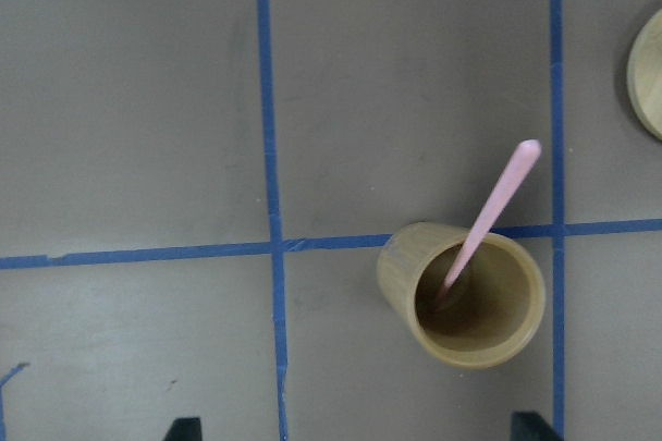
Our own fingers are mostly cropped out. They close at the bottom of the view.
### Is the pale-pink chopstick to your left, gripper-wise? Answer yes or no.
no

### Is the cup to your left, gripper-wise? Answer yes or no.
no

### Along the gripper's forward direction, how far do the fingertips have left to the cup (m)?
0.197 meters

### depth from camera for the pale-pink chopstick
Answer in m.
0.209 meters

